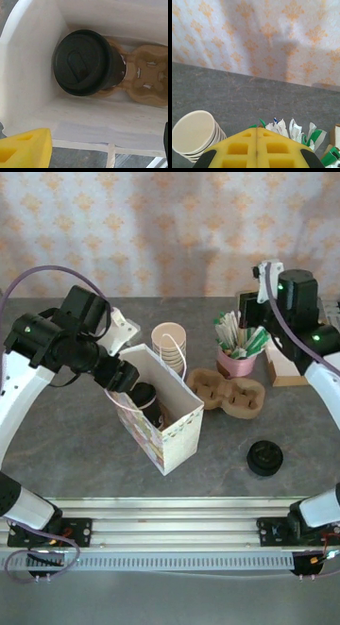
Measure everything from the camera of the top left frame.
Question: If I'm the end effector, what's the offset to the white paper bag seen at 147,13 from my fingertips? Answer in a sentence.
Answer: The displacement from the fingertips to the white paper bag seen at 147,13 in the end-effector frame is 4.0 cm to the right, 2.7 cm up and 13.1 cm forward.

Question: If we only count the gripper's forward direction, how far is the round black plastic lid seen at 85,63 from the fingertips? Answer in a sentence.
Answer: The along-axis distance from the fingertips to the round black plastic lid seen at 85,63 works out to 15.3 cm.

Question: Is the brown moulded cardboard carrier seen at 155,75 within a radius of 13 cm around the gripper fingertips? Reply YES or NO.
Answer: NO

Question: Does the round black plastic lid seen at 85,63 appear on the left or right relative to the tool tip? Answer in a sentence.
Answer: To center on the round black plastic lid seen at 85,63, the arm must translate left.

